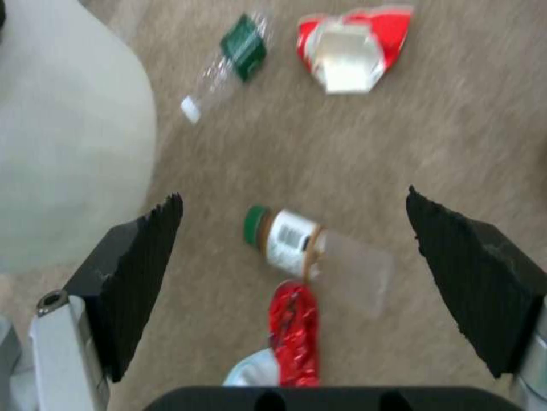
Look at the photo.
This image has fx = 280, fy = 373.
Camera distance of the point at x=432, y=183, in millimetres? approximately 324 mm
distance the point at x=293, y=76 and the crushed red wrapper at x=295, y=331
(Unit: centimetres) approximately 29.2 cm
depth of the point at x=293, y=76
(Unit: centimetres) approximately 43.2 cm
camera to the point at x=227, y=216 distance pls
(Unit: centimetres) approximately 39.9 cm
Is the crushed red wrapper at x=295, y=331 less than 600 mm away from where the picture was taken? yep
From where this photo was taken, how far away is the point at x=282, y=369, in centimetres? approximately 26.6 cm
